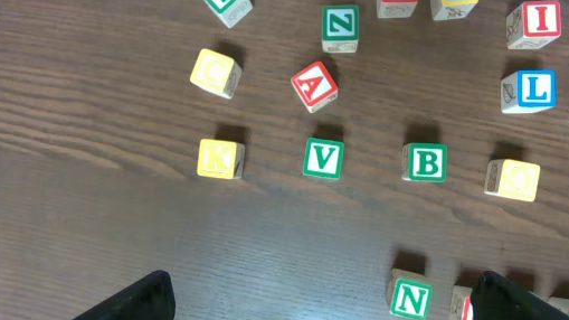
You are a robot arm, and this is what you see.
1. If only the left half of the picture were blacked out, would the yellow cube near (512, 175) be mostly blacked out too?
no
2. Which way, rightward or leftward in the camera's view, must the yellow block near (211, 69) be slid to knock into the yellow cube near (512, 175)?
rightward
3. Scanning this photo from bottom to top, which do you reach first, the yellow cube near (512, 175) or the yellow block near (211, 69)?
the yellow cube
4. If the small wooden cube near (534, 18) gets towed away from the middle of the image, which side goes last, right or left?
left
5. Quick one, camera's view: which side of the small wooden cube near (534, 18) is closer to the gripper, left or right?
left
